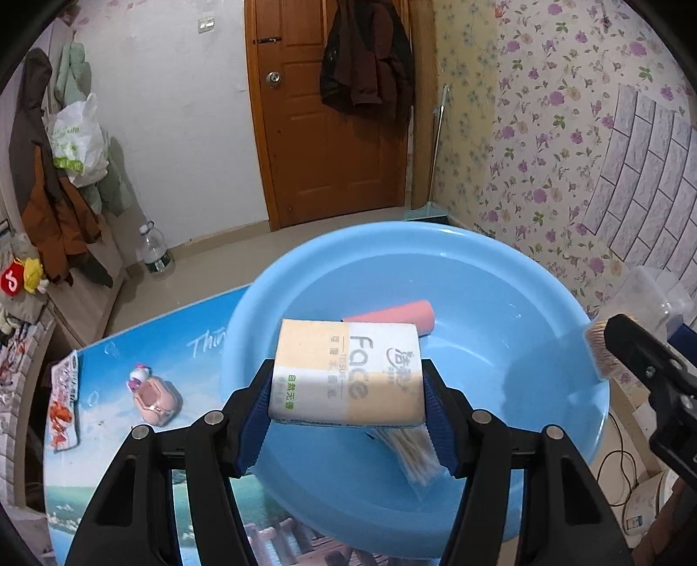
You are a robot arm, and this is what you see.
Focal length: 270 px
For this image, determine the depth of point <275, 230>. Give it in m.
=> The depth is 1.54 metres.
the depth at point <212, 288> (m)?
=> It's about 1.18 metres away.
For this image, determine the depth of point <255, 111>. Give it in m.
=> I'd estimate 1.05 metres.
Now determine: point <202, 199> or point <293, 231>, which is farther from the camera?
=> I think point <293, 231>.
